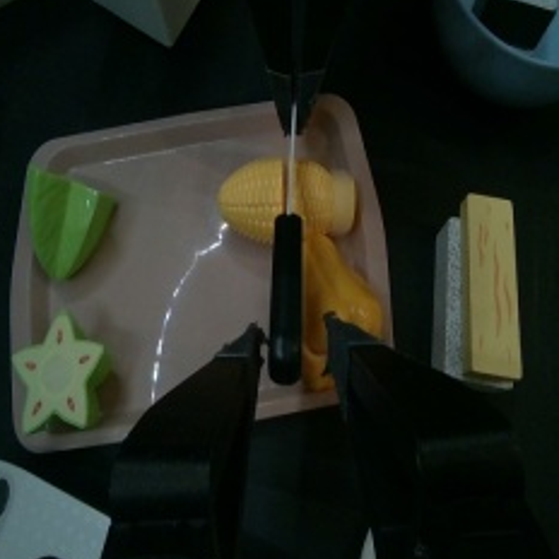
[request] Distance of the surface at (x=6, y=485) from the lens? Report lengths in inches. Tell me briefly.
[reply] The surface at (x=6, y=485) has a depth from the camera of 7.1 inches.
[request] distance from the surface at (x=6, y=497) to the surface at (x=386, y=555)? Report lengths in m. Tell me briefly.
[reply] The surface at (x=6, y=497) and the surface at (x=386, y=555) sit about 0.180 meters from each other.
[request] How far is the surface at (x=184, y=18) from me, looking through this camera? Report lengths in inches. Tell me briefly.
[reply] The camera is separated from the surface at (x=184, y=18) by 10.3 inches.
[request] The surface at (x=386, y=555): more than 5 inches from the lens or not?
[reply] No
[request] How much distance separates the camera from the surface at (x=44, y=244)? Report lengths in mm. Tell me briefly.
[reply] The surface at (x=44, y=244) has a depth from the camera of 210 millimeters.
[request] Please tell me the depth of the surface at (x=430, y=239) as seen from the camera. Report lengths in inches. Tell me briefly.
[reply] Measured from the camera, the surface at (x=430, y=239) is 9.3 inches away.
